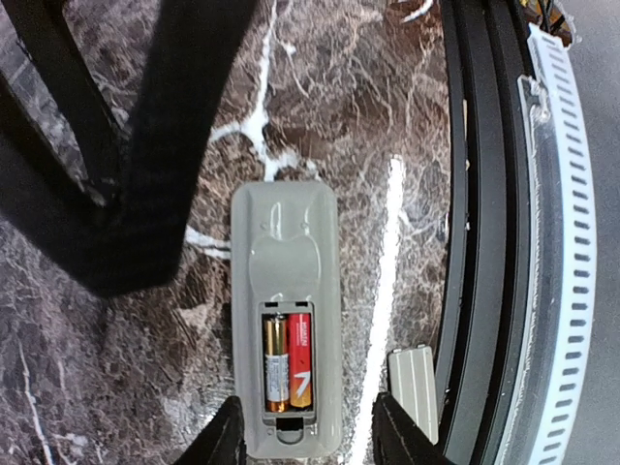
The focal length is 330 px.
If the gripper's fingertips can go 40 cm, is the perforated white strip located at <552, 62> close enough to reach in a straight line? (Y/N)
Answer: Y
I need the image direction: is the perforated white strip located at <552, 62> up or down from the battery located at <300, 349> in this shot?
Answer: up
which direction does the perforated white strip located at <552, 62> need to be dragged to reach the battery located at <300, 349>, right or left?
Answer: left
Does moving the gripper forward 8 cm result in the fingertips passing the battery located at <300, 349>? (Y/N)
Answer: Y
